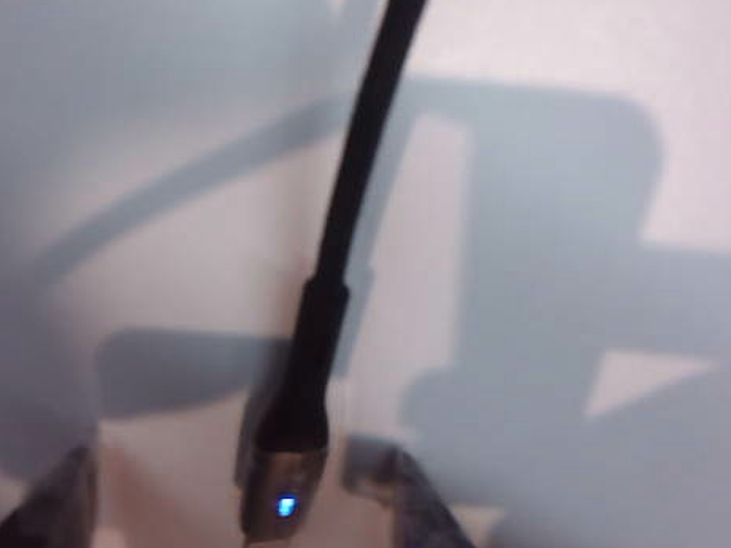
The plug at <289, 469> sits 0.6 cm from the gripper's fingertips.
